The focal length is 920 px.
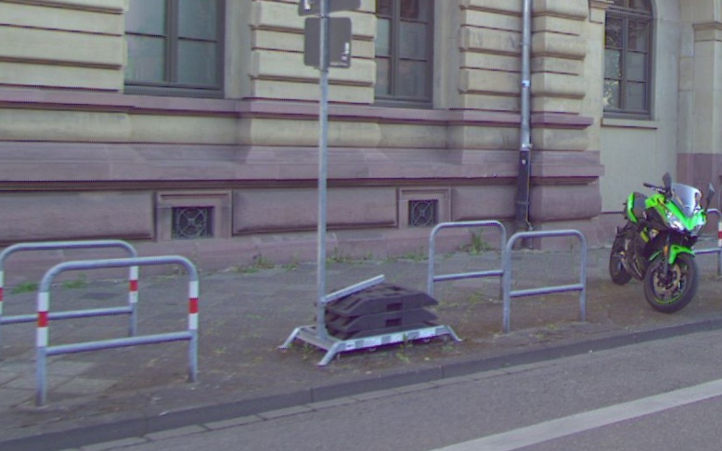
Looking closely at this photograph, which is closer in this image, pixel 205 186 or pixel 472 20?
pixel 205 186

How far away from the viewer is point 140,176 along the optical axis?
31.4 feet

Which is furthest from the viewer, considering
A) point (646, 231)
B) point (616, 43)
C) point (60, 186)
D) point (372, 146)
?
point (616, 43)

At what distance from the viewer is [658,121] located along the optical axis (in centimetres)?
1444

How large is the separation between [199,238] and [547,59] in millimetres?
5248

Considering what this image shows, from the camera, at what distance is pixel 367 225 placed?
11.2 meters

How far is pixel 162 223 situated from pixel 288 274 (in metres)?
1.43

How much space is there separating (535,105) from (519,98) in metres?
0.24

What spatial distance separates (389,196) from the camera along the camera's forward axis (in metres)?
11.2

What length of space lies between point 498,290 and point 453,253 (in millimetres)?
2470

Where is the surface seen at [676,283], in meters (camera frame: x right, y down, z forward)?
(2.86, 0.52, 8.11)

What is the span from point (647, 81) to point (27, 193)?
966 centimetres

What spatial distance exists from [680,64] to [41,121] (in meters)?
10.1

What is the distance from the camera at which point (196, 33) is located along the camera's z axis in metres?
10.5

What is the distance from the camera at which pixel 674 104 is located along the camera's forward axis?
14.7 meters

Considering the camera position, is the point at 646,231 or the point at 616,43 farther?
the point at 616,43

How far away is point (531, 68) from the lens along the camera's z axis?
40.3 feet

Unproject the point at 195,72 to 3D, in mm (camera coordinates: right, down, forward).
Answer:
(-1833, -1660, 10640)

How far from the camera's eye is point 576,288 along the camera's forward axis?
9124 mm

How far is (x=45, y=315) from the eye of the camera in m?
7.59

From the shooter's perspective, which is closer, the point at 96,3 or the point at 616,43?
the point at 96,3

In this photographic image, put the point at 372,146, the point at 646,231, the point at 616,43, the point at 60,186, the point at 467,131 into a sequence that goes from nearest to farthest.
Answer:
the point at 646,231, the point at 60,186, the point at 372,146, the point at 467,131, the point at 616,43

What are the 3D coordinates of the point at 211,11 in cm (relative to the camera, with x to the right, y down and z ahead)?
(-174, -242, 1102)
